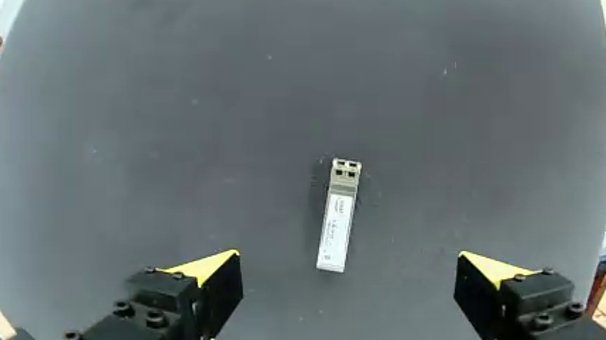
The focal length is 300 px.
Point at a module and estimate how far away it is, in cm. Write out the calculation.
Position in the image: (336, 212)
Edges: (329, 270), (347, 160)
Size in pixels = √((347 - 329)² + (270 - 160)²) = 111 px
Physical size ≈ 5.6 cm
Distance from the camera = focal length × physical size / size in pixels = 300 × 5.6 / 111 = 15.1 cm
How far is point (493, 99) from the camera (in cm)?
15.9
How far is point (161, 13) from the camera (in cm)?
16.5
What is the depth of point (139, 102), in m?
0.156
